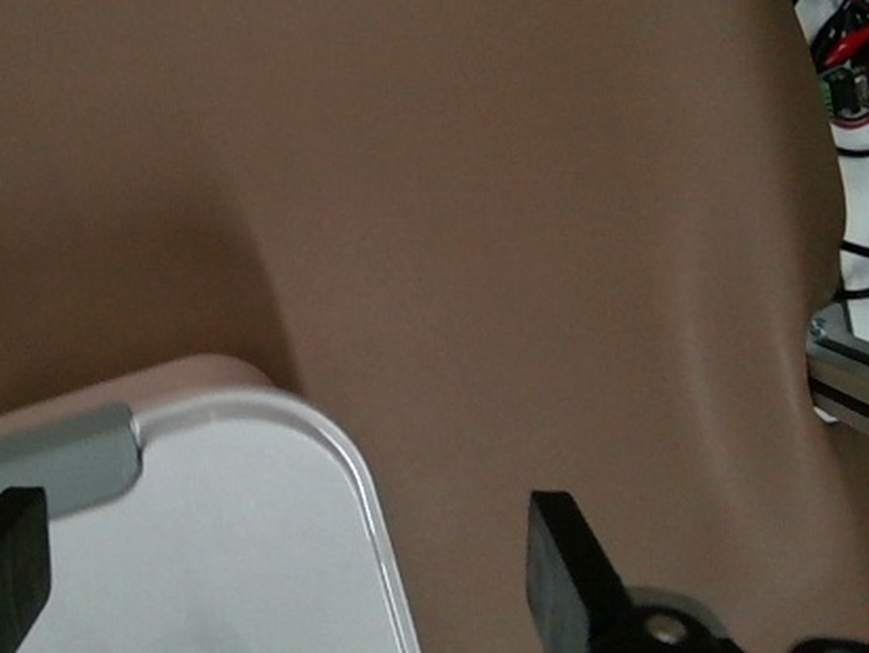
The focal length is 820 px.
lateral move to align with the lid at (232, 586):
3 cm to the left
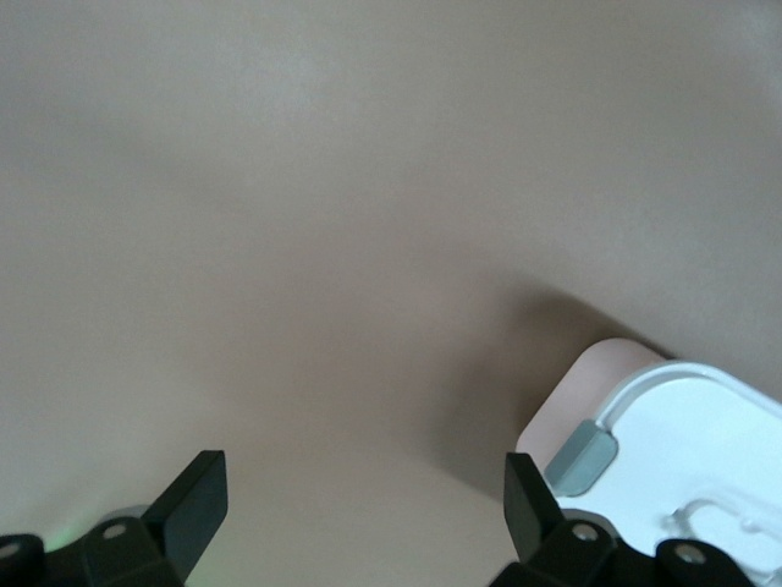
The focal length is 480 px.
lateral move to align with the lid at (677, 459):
24 cm to the right
